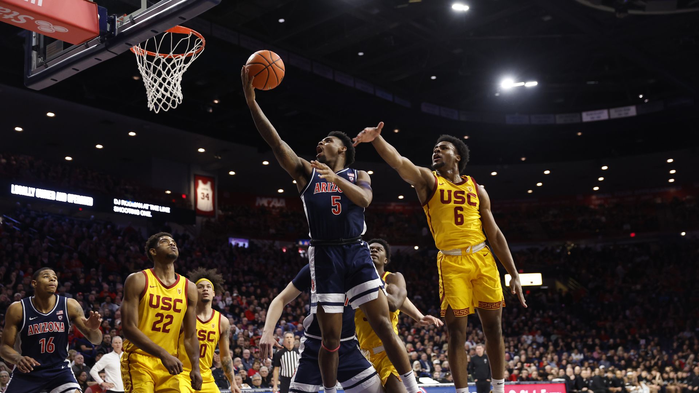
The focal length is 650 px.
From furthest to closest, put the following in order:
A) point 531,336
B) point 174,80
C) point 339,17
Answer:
1. point 531,336
2. point 339,17
3. point 174,80

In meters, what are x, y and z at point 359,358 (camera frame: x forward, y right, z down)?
(5.98, 0.09, 1.50)

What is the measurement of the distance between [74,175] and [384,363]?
21078 mm

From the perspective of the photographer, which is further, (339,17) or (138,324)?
(339,17)

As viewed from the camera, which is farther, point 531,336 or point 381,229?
point 381,229

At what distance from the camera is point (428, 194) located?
6.21 metres

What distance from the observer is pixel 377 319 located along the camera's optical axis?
16.5 feet

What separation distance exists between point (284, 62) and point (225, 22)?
2.38 meters

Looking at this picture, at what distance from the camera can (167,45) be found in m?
15.7

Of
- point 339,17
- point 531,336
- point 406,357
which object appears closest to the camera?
point 406,357

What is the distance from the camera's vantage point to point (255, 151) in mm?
27625

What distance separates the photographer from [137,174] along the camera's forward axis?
28922 mm

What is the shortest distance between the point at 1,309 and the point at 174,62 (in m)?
8.19

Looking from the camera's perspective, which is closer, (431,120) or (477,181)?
(431,120)

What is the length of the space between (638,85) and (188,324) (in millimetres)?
25235

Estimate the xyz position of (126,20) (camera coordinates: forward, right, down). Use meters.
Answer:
(7.14, -2.47, -1.94)

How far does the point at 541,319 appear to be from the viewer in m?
27.5

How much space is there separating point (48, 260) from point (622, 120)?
22576mm

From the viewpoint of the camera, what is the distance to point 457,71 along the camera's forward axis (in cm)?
2548

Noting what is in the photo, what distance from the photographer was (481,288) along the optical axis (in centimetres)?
595

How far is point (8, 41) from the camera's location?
1916cm

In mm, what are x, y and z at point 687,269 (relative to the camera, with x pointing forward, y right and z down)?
(29312, 15377, 3300)

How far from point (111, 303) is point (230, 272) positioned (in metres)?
7.42
